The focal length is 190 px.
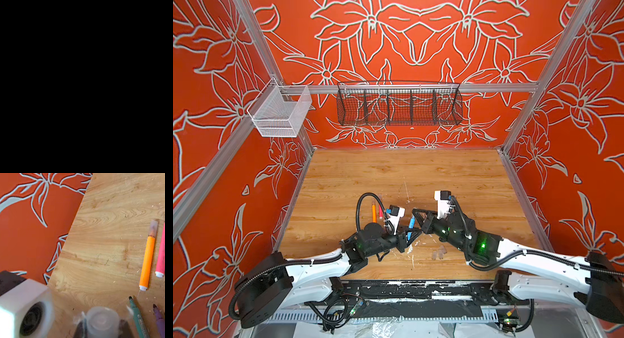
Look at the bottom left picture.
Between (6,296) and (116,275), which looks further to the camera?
(116,275)

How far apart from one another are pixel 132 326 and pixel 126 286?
0.238ft

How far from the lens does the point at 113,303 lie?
41.6cm

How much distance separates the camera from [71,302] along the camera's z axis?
539 mm

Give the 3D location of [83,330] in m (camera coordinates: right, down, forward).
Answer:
(0.001, 0.029, 0.091)

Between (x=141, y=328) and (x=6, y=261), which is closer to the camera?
(x=141, y=328)

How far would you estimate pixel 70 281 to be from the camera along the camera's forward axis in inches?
22.79

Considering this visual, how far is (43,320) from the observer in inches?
5.42

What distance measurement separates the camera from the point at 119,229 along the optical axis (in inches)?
19.14

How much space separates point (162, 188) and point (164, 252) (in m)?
0.16

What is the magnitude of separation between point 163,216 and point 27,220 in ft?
1.54

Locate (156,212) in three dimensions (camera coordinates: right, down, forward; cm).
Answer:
(16.3, -8.9, 40.2)

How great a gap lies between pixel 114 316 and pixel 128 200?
448 millimetres

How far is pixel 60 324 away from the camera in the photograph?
0.54 metres

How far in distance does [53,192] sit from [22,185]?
0.361ft

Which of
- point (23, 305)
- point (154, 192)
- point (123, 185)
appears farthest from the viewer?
point (123, 185)

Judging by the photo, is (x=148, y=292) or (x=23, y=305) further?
(x=148, y=292)

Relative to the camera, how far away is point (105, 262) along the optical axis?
0.48 metres

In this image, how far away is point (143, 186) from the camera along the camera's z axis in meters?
0.47

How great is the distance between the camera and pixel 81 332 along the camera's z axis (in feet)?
0.29

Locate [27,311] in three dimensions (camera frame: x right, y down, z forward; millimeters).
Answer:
(-32, 30, 128)

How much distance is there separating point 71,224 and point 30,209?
168mm

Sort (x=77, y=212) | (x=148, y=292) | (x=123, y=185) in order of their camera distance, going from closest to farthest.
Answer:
(x=148, y=292)
(x=123, y=185)
(x=77, y=212)
